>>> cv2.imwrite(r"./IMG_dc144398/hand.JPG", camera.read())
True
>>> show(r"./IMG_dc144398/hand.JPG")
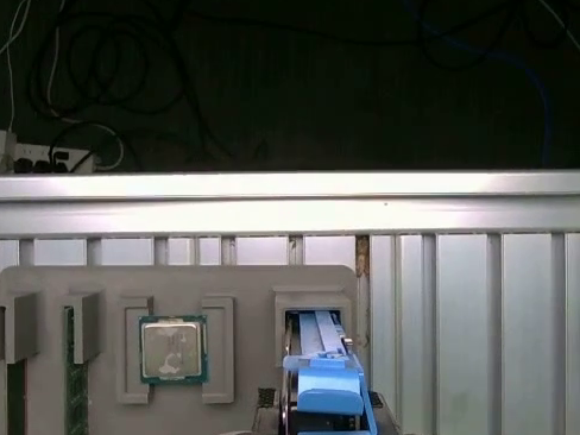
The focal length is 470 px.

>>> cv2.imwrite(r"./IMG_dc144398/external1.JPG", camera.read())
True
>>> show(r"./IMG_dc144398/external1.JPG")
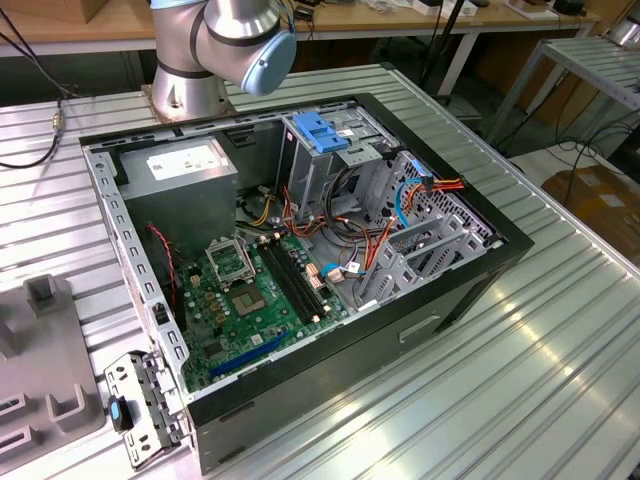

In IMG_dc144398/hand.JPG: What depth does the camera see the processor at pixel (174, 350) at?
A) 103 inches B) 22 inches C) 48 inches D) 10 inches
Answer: D
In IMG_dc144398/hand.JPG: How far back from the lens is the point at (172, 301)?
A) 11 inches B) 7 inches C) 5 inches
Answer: A
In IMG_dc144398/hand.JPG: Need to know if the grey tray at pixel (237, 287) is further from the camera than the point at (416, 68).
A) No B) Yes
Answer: A
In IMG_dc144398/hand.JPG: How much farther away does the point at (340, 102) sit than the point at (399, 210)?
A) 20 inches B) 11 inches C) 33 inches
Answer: C
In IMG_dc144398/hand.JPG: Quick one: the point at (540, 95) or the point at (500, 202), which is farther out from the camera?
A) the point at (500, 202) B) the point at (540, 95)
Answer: B
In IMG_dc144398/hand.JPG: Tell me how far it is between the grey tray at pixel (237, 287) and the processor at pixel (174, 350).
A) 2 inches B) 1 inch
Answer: A
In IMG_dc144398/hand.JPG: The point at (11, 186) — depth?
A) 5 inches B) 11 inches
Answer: B
